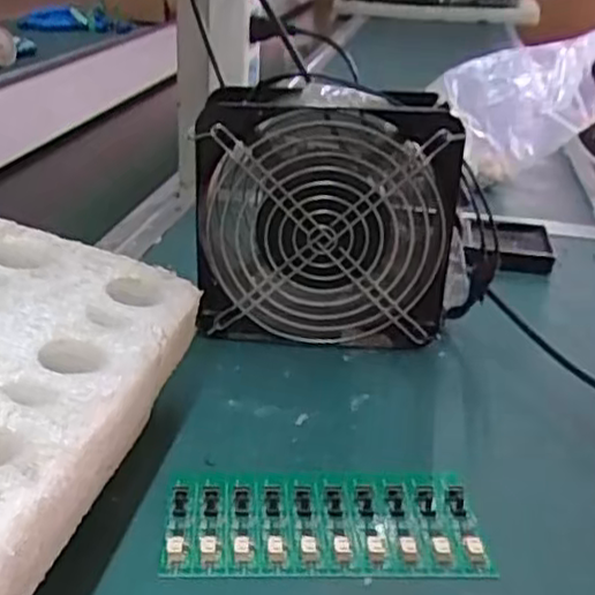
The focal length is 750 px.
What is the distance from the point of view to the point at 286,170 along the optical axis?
0.42 meters

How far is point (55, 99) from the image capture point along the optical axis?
1.08 m

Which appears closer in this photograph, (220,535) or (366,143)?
(220,535)

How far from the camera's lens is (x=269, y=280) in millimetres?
454

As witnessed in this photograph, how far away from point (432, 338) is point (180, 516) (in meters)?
0.21

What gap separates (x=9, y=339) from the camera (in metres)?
0.29

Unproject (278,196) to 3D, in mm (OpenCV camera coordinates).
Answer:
(-11, -58, 431)

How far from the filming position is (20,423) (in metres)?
0.25

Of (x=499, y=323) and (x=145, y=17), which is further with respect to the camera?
(x=145, y=17)

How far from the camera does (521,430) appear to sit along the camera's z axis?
40.8 cm

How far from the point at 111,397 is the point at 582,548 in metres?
0.21

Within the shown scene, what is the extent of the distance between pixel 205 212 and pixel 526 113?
40.0 centimetres

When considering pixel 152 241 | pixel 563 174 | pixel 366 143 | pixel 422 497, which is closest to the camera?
pixel 422 497

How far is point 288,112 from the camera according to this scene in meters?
0.41

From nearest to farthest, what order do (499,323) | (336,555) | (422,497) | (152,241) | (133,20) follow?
(336,555)
(422,497)
(499,323)
(152,241)
(133,20)

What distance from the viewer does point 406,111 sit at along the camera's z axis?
1.371 ft

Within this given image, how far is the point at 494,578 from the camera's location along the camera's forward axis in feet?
1.04

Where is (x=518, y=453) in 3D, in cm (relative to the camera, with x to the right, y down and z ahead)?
(11.1, 7.9, 39.2)

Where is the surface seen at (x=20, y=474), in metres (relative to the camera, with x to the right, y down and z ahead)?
(-0.083, 0.053, 0.220)

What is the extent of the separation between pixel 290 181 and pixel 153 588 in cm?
22.8

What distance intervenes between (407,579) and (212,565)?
80mm

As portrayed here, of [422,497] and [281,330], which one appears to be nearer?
[422,497]
